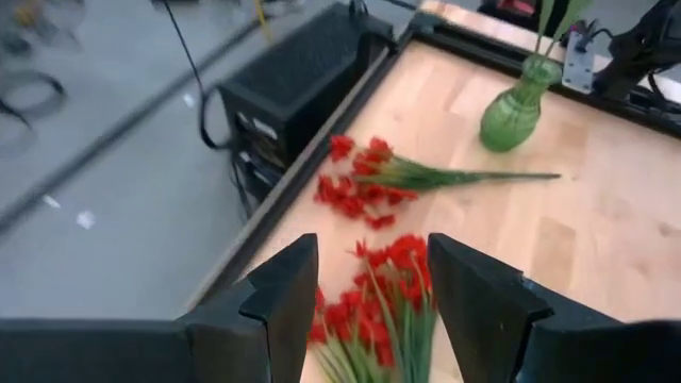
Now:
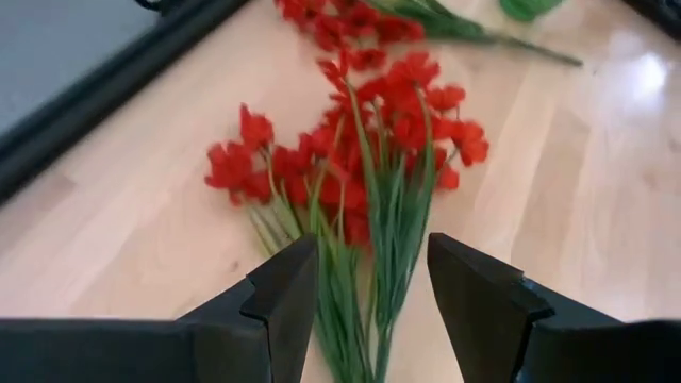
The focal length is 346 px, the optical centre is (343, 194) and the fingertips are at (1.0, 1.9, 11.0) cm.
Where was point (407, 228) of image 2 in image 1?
[419, 351]
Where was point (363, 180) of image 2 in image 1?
[384, 323]
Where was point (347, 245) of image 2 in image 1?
[380, 366]
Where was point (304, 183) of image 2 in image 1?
[347, 327]
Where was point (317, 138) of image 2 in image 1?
[352, 295]
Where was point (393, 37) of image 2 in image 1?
[398, 199]
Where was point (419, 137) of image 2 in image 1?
[418, 289]
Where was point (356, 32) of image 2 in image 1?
[372, 201]
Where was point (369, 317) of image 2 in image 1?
out of view
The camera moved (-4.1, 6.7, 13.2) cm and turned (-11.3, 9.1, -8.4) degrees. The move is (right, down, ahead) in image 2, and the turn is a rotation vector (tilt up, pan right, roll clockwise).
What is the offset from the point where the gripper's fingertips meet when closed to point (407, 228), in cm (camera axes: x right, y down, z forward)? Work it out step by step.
Match in image 1: (419, 351)
Lens distortion: small
Corrected for the turn = (419, 351) rotated by (11.3, -9.1, 8.4) degrees = (343, 277)
Disparity in x = 343 - 407 = -64 px
Pixels from centre = 343 - 343 = 0 px
Depth = (focal length * move right - pixels from centre * move ahead) / disparity = (346 * (-4.1) - 0 * 13.2) / (-64) = (-1418.6 - 0) / (-64) = -1418.6 / (-64) = 22.2 cm
Right of the camera = (x - centre x) * depth / focal length = (407 - 343) * 22.2 / 346 = 4.1 cm
Down from the camera = (y - centre y) * depth / focal length = (228 - 194) * 22.2 / 346 = 2.2 cm
From the fingertips = (right, down, depth) - fingertips = (4.1, 2.2, 22.2) - (1.0, 1.9, 11.0) = (3.1, 0.3, 11.2) cm
If I closed now, would that point be between the fingertips? no
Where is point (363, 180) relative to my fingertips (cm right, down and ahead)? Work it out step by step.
Match in image 1: (384, 323)
Lens distortion: small
Corrected for the turn = (384, 323) rotated by (11.3, -9.1, 8.4) degrees = (315, 250)
Disparity in y = 250 - 180 = 70 px
Pixels from centre = 250 - 194 = 56 px
Depth = (focal length * move down - pixels from centre * move ahead) / disparity = (346 * 6.7 - 56 * 13.2) / 70 = (2318.2 - 739.2) / 70 = 1579 / 70 = 22.6 cm
Right of the camera = (x - centre x) * depth / focal length = (363 - 343) * 22.6 / 346 = 1.3 cm
Down from the camera = (y - centre y) * depth / focal length = (180 - 194) * 22.6 / 346 = -0.9 cm
From the fingertips = (right, down, depth) - fingertips = (1.3, -0.9, 22.6) - (1.0, 1.9, 11.0) = (0.3, -2.8, 11.6) cm
If I closed now, would that point be between the fingertips? no
